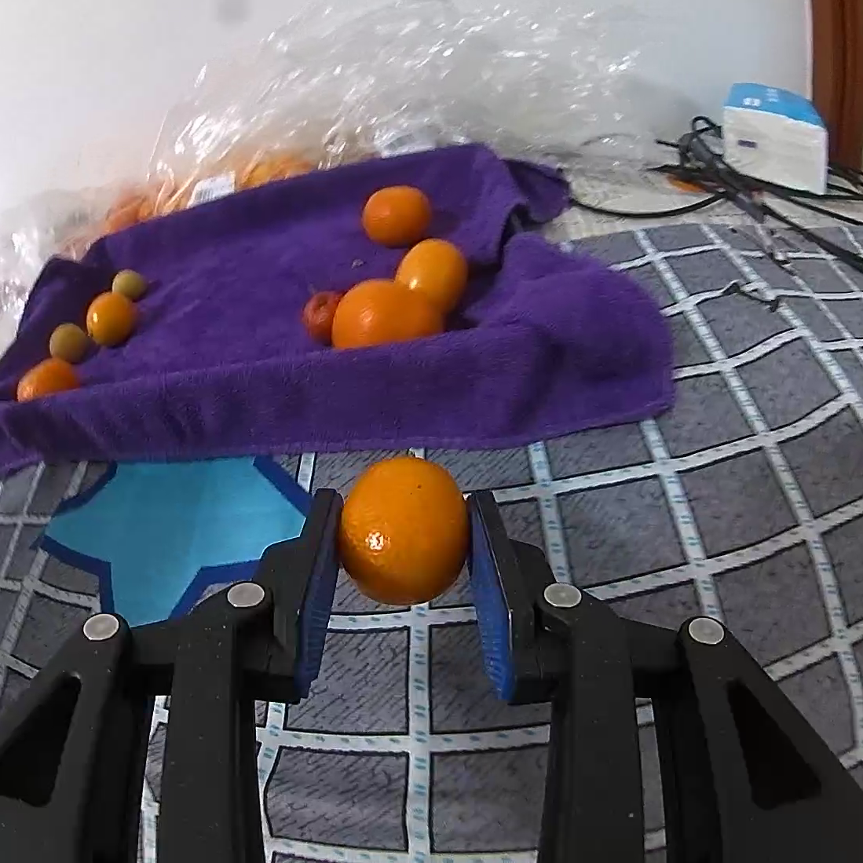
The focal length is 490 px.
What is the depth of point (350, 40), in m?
0.352
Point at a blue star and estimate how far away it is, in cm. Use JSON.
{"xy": [160, 532], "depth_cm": 17.1}
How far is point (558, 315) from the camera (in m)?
0.153
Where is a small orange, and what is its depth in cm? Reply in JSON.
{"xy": [396, 213], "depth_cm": 26.0}
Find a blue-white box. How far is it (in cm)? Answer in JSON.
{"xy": [771, 127], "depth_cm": 24.0}
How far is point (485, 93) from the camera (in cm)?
32.9
